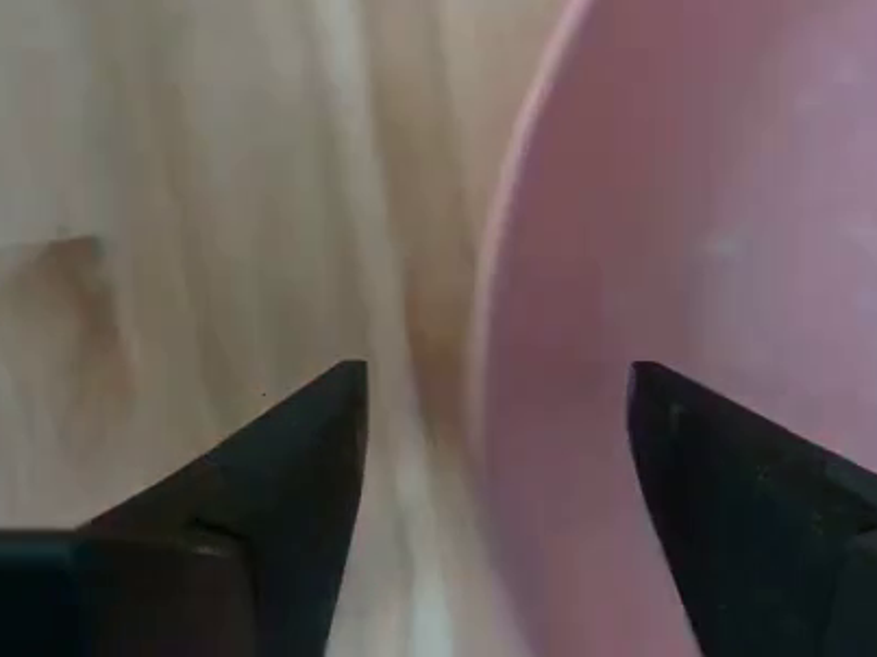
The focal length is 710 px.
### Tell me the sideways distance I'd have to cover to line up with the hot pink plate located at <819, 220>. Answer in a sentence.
The side-to-side move that centers the gripper on the hot pink plate located at <819, 220> is 6.2 centimetres to the right.

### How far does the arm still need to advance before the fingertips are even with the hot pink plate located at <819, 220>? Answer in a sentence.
The gripper's remaining advance to be level with the hot pink plate located at <819, 220> is 3.4 centimetres.

